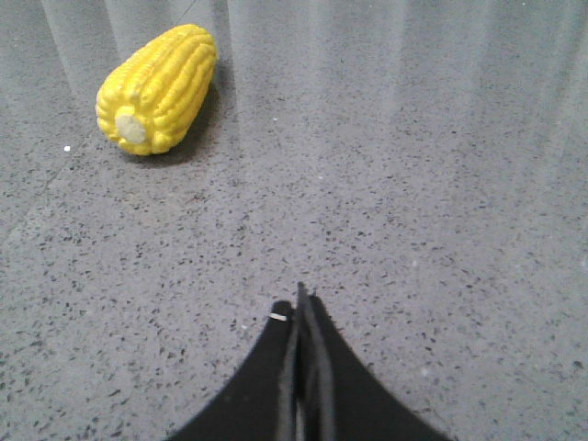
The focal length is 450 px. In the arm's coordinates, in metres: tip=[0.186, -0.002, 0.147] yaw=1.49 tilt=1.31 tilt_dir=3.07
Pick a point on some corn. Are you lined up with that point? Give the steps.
Corn: pixel (166, 87)
Spot straight below the gripper: (308, 422)
Offset right in the picture ≈ -0.073 m
Offset up in the picture ≈ 0.171 m
Picture right, in the arm's axes = (cos(yaw), sin(yaw)) = (cos(1.49), sin(1.49)) = (0.081, 0.997)
Picture up, in the arm's axes = (-sin(yaw), cos(yaw)) = (-0.997, 0.081)
Move = offset right × picture right + offset up × picture up = -0.073 × (0.081, 0.997) + 0.171 × (-0.997, 0.081) = (-0.176, -0.059) m
New position = tip + move = (0.186, -0.002) + (-0.176, -0.059) = (0.010, -0.061) m
Distance to move = √((-0.176)² + (-0.059)²) = 0.186 m
Lined up (within 0.02 m)? 0.186 ≥ 0.02, so no
